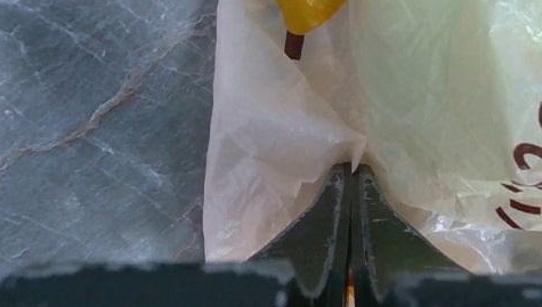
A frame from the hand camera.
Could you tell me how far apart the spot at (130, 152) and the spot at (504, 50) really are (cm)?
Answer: 10.0 centimetres
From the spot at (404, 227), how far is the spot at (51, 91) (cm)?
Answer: 8.6 centimetres
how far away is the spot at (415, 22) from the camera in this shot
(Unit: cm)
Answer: 12.2 centimetres
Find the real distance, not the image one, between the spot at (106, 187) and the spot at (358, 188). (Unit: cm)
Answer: 6.6 centimetres
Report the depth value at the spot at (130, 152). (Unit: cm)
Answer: 13.7 centimetres
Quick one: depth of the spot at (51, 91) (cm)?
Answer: 12.3 centimetres
